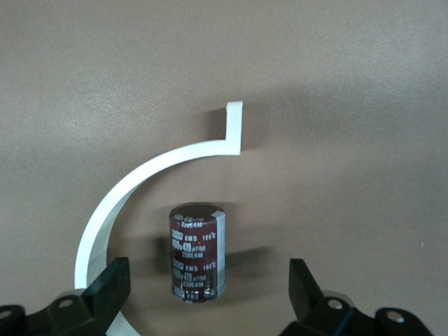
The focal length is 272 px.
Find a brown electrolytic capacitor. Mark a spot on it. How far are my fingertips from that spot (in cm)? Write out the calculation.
Where the fingertips would meet: pixel (208, 273), depth ~ 16.4 cm
Brown electrolytic capacitor: pixel (199, 252), depth ~ 13.6 cm
Ahead = object depth - fingertip depth = 13.6 - 16.4 = -2.8 cm
Right of the fingertips ~ -0.3 cm
Down from the fingertips ~ -2.2 cm
Distance = sqrt(ahead**2 + right**2 + down**2) = sqrt((-2.8)**2 + (-0.3)**2 + (-2.2)**2) = 3.6 cm
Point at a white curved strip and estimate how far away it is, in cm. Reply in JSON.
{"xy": [123, 198], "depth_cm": 13.9}
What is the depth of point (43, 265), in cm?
16.7
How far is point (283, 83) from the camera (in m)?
0.145
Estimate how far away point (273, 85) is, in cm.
14.6
